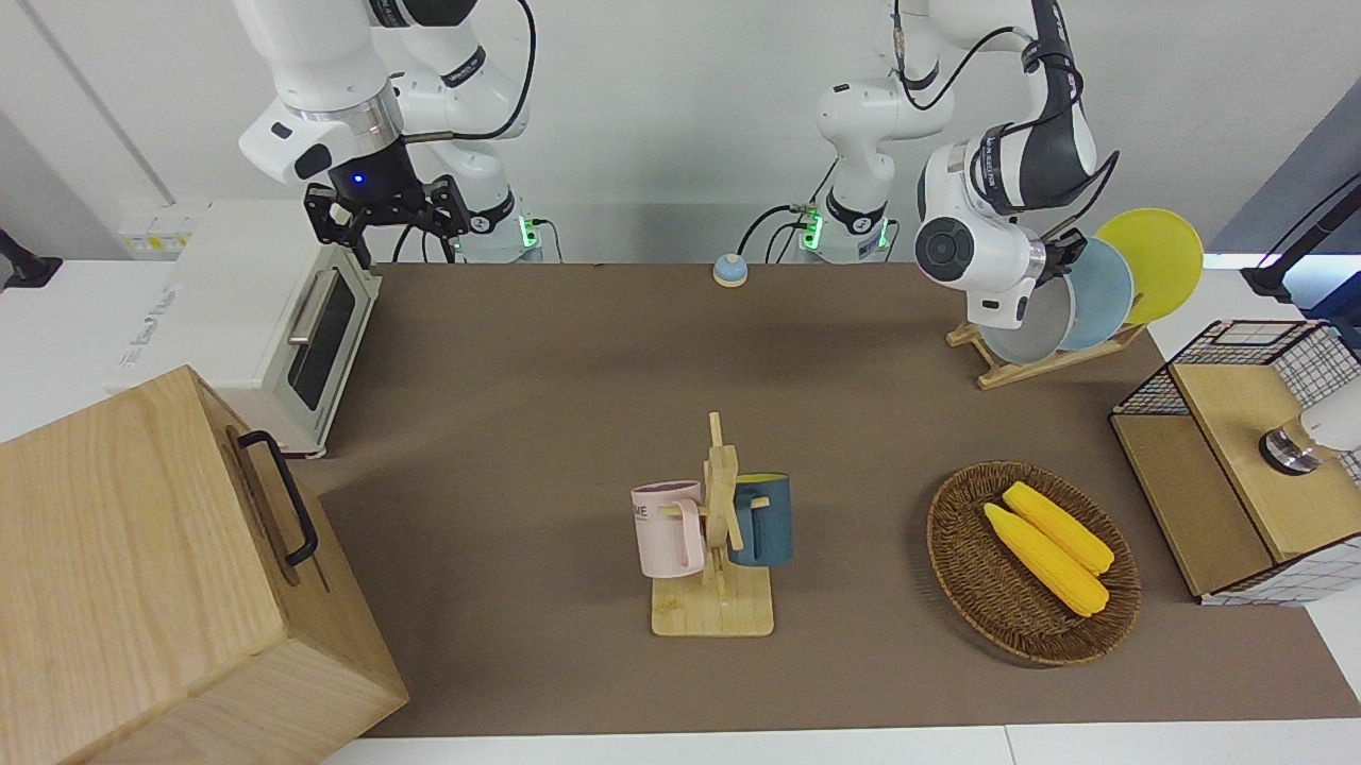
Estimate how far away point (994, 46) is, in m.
0.776
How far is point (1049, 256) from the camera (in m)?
0.837
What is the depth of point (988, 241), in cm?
71.7
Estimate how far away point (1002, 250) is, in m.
0.734
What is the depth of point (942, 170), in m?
0.755
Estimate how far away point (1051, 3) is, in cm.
71.4
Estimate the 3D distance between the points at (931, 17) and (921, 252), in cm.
30.9
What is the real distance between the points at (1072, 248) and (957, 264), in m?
0.273
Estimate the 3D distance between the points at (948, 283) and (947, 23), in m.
0.321
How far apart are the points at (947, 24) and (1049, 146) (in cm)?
22.8
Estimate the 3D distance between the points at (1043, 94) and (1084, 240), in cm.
25.3
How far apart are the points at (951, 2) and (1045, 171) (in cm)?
25.6
